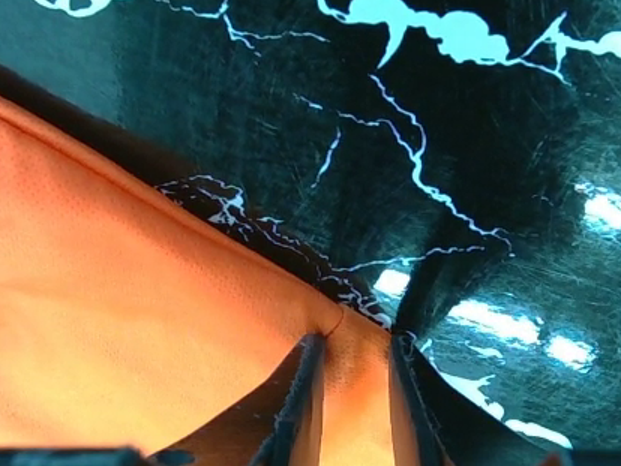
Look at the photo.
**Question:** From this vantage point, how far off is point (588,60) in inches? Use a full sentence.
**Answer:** The z-distance from the camera to point (588,60) is 3.9 inches.

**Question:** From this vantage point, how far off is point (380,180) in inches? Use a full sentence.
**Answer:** The z-distance from the camera to point (380,180) is 4.9 inches.

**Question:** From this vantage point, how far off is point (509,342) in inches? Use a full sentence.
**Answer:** The z-distance from the camera to point (509,342) is 5.5 inches.

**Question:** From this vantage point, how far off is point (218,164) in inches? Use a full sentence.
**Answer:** The z-distance from the camera to point (218,164) is 5.3 inches.

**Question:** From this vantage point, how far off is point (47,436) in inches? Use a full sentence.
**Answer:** The z-distance from the camera to point (47,436) is 8.6 inches.

